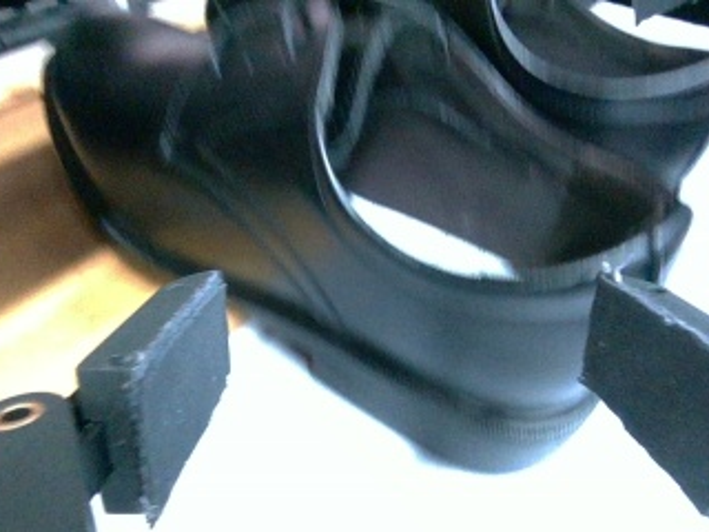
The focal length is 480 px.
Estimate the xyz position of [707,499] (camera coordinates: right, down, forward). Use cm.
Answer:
(5.1, 3.4, 6.8)

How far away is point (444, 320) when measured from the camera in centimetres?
15.0

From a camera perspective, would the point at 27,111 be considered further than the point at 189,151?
Yes

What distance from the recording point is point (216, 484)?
0.538 ft

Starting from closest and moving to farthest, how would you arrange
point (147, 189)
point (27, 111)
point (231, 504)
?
point (231, 504)
point (147, 189)
point (27, 111)

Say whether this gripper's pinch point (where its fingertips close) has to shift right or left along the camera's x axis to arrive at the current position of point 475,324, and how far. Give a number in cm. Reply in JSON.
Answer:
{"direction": "right", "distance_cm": 2.5}

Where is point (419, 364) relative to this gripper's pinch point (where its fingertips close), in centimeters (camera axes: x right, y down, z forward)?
(1.0, 2.6, 5.2)

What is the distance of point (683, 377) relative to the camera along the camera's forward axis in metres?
0.072

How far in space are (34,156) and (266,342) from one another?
181 mm

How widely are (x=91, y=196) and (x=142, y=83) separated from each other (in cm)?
6.8

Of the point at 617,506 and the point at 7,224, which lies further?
the point at 7,224

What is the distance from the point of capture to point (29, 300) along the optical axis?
20.7 centimetres

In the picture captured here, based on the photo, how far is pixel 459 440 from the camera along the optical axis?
0.553 ft

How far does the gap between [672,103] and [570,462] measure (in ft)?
0.531

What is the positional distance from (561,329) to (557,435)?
5.0 centimetres

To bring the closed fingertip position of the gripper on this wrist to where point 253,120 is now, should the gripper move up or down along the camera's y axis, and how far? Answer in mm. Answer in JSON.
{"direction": "up", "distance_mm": 57}

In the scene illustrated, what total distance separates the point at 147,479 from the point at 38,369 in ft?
0.492

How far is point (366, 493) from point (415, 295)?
7.2 centimetres

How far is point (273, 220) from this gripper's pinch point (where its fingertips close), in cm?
7.3

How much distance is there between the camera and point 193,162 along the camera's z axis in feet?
0.591

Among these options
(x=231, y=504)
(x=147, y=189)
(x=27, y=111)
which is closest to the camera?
(x=231, y=504)

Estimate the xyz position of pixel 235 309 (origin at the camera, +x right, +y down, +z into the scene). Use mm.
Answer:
(-50, 18, 203)

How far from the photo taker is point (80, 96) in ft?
0.663

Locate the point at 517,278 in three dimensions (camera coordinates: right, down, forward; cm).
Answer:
(4.8, 0.4, 14.0)

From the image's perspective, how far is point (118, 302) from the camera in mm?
208

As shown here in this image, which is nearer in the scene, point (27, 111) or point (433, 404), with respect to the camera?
point (433, 404)

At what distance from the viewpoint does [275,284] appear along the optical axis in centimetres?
18.3
